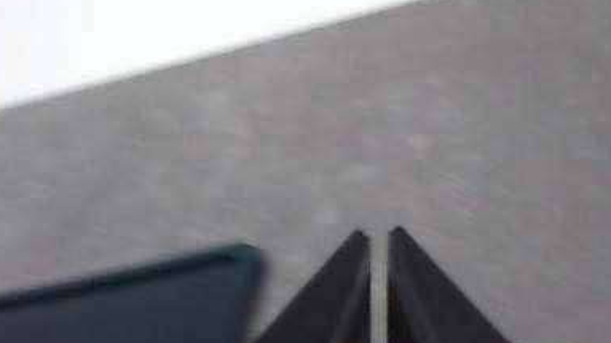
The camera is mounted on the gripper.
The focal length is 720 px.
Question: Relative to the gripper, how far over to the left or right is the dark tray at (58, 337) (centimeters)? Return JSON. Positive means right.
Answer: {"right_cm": -18.3}

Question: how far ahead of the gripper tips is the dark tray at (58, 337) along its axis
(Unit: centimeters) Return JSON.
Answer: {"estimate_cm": 23.2}

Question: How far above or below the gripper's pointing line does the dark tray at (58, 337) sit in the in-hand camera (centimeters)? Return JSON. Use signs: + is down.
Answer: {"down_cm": 21.8}

